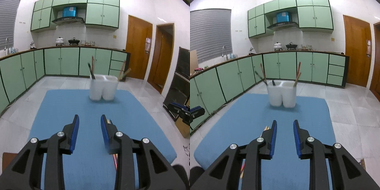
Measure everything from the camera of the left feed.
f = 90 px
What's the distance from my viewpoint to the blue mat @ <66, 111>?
39.2 centimetres
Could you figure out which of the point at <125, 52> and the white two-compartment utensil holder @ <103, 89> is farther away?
the point at <125, 52>
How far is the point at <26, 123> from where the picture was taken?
80.3 centimetres
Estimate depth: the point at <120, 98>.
54.8 centimetres
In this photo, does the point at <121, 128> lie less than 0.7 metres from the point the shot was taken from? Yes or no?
yes
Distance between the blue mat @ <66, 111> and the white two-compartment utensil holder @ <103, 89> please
22.4 centimetres
